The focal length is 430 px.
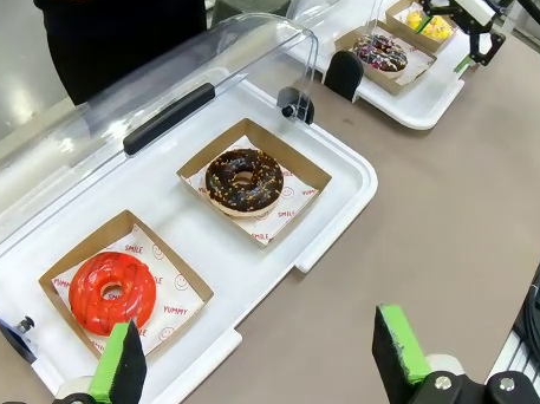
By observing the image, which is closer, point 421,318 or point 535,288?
point 421,318

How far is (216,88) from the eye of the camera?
364 millimetres

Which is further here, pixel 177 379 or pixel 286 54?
pixel 286 54

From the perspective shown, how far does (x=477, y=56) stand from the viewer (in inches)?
23.57

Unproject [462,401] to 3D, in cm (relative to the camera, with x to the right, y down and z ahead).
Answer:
(4.9, 5.0, 9.3)

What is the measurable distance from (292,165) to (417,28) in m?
0.405

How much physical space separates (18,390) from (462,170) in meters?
0.649

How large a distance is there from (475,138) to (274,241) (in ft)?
1.276

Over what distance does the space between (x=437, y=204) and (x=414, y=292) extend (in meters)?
0.138

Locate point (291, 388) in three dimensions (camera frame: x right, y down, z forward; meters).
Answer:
(0.023, 0.191, 0.413)

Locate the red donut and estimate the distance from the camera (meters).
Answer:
(112,292), 0.413 meters

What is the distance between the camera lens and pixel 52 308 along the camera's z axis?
41.1 cm

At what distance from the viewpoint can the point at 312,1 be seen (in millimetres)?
563

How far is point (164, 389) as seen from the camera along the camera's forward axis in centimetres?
38.7

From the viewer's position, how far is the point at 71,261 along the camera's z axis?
1.408 feet

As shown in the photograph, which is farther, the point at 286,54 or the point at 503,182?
the point at 503,182

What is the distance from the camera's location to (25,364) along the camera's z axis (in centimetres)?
38.5

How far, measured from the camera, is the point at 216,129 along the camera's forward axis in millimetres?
576
